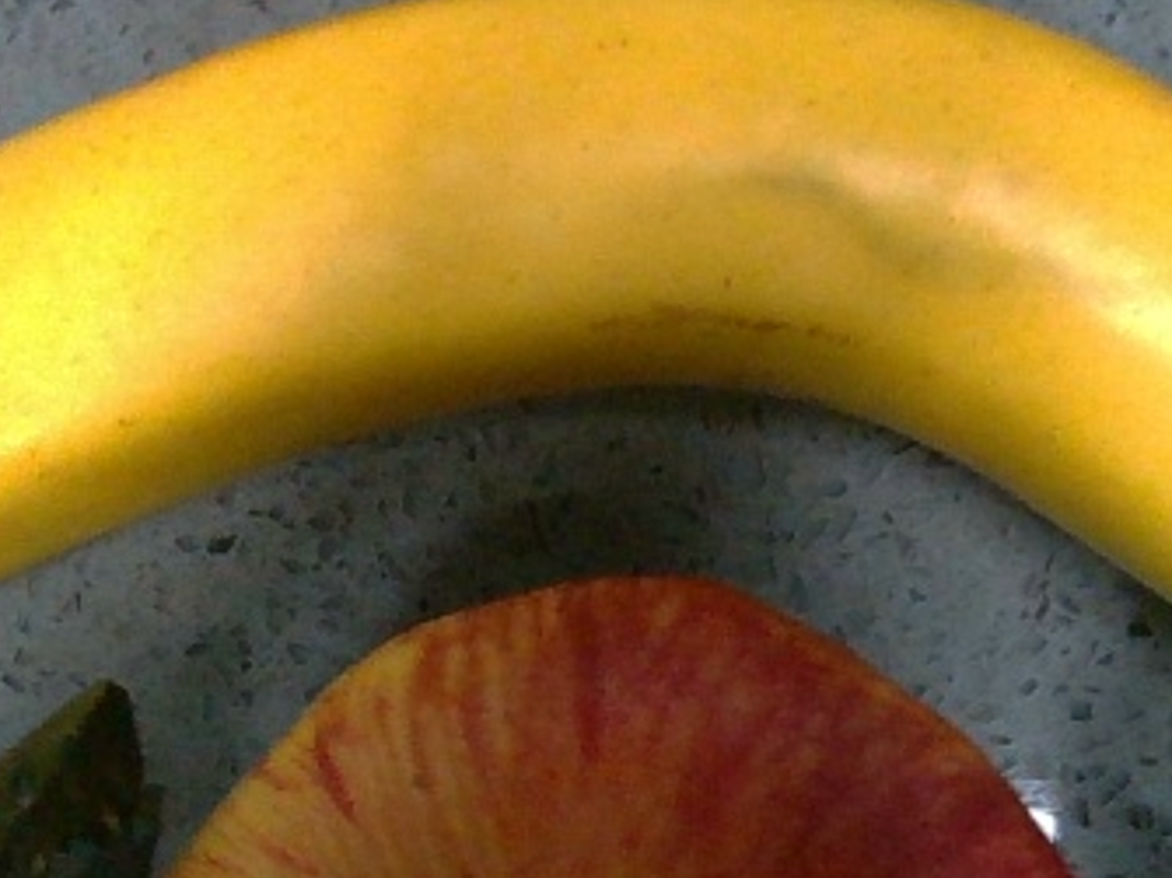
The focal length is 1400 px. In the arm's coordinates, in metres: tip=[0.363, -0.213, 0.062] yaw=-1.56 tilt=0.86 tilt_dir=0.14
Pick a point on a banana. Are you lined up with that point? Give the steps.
Banana: at (502, 246)
Going straight down, the gripper lands at: (688, 698)
Offset right in the image ≈ -0.016 m
Offset up in the image ≈ 0.039 m
Image right, in the arm's axes = (cos(yaw), sin(yaw)) = (cos(-1.56), sin(-1.56)) = (0.011, -1.000)
Image up, in the arm's axes = (-sin(yaw), cos(yaw)) = (1.000, 0.011)
Move = offset right × image right + offset up × image up = -0.016 × (0.011, -1.000) + 0.039 × (1.000, 0.011) = (0.039, 0.016) m
Target = tip + move = (0.363, -0.213) + (0.039, 0.016) = (0.402, -0.197) m
Distance to move = √(0.039² + 0.016²) = 0.042 m
Lined up (within 0.02 m)? 0.042 ≥ 0.02, so no
